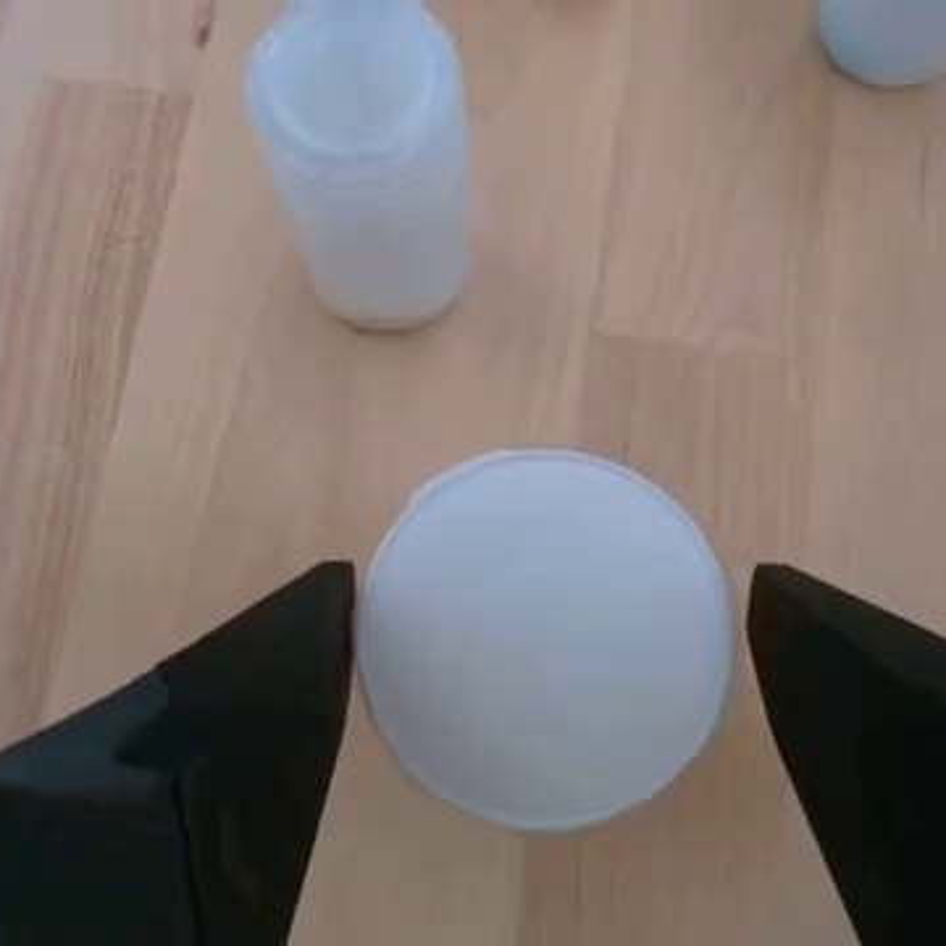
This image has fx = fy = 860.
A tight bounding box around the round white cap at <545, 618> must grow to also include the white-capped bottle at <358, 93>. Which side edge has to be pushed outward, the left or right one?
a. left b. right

a. left

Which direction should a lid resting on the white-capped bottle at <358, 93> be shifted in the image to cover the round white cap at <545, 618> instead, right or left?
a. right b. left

a. right

